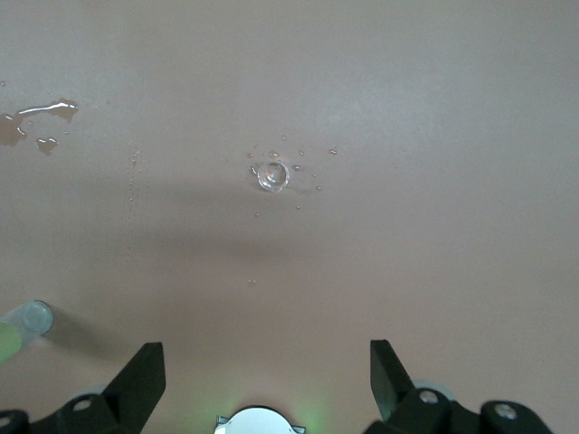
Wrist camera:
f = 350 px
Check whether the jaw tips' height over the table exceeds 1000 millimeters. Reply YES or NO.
NO
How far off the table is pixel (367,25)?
0 millimeters
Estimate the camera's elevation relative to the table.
632 millimeters
